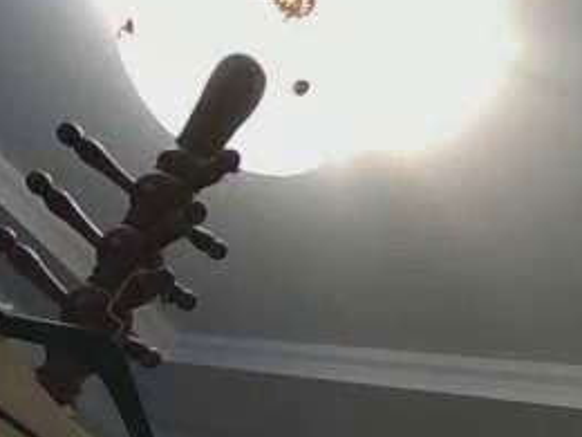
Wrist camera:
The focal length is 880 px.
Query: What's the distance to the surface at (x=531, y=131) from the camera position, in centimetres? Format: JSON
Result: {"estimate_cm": 231.5}
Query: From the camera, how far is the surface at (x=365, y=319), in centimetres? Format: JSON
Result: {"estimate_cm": 349.5}
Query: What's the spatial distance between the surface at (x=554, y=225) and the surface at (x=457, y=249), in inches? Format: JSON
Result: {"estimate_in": 15.5}
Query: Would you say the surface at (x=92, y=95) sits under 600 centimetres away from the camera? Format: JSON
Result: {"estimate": true}
